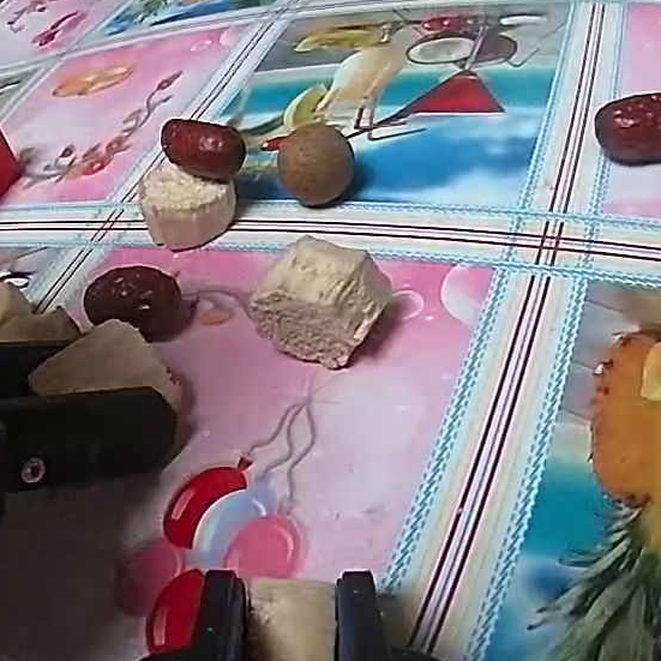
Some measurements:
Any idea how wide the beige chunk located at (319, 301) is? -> roughly 25 millimeters
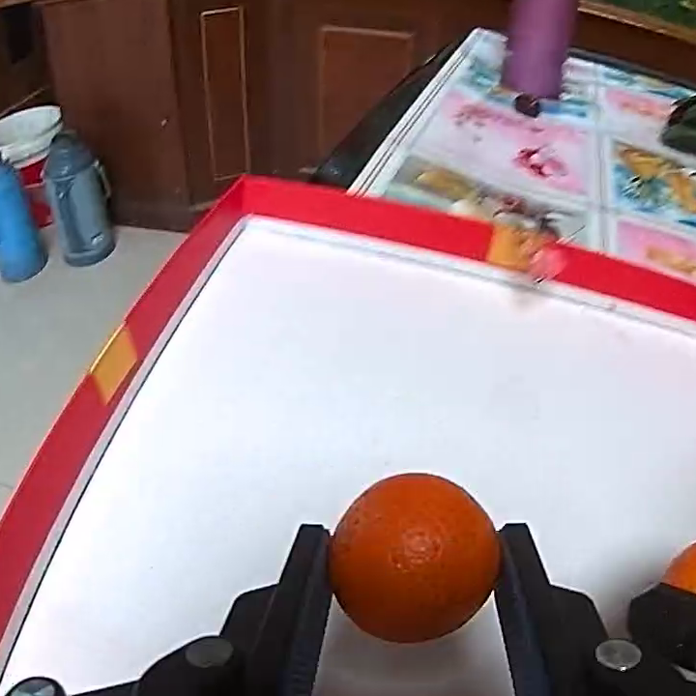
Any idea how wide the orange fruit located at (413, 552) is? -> roughly 33 millimeters
